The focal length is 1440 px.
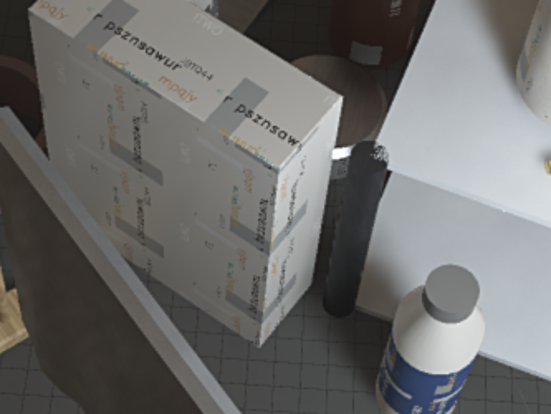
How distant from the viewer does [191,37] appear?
765 millimetres

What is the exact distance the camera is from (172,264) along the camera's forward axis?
0.892 metres

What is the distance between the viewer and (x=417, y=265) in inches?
36.87

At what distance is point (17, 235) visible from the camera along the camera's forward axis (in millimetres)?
692

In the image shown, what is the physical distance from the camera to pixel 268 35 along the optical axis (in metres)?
1.032

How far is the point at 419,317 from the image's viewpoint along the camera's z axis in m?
0.792

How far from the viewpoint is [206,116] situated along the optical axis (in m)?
0.740

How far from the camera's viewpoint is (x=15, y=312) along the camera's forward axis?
89.5cm
